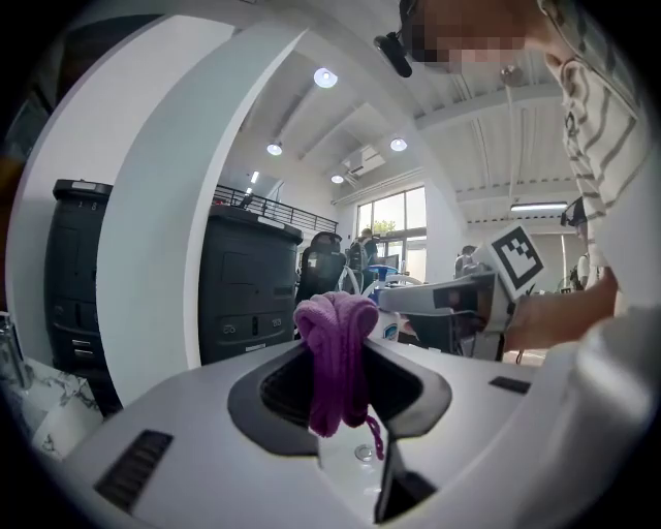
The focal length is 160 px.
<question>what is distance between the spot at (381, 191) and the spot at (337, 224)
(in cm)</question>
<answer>Taking depth into account, the spot at (381, 191) and the spot at (337, 224) are 250.2 centimetres apart.</answer>
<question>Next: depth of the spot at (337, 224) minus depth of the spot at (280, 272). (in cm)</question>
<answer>The depth of the spot at (337, 224) exceeds that of the spot at (280, 272) by 646.8 centimetres.</answer>
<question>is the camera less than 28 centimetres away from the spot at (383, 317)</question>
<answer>Yes.</answer>
